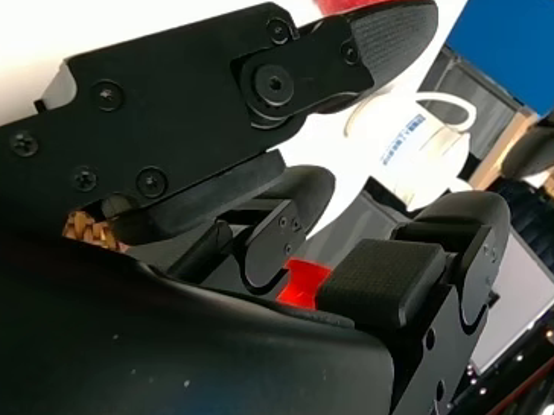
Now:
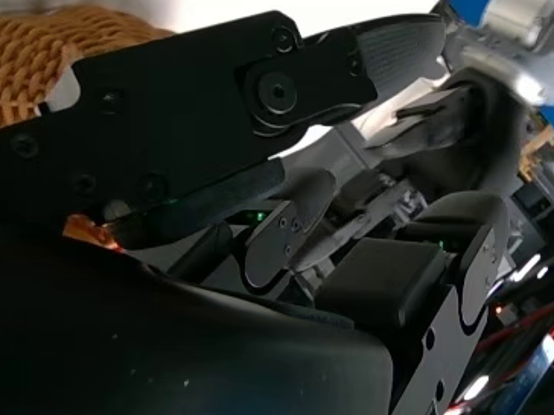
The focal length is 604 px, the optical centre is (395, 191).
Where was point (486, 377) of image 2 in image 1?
[552, 405]
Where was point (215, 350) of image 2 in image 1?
on the gripper
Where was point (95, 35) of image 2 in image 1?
hidden
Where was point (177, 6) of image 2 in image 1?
hidden
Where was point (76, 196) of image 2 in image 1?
on the gripper
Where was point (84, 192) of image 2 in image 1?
on the gripper
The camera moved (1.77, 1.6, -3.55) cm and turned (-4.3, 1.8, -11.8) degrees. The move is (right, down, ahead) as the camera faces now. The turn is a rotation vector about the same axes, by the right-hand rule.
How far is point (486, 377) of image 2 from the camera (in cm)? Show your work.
In image 1: (552, 405)
Lens distortion: small
Without the rotation = (552, 405) rotated by (4.3, -1.8, 11.8) degrees = (488, 379)
Shift in x = 488 - 486 = 2 px, too small to triangulate
Depth ~ 489.0 cm
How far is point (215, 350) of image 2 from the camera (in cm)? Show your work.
In image 1: it moves with the camera, so can't triangulate
Depth ~ 6.3 cm
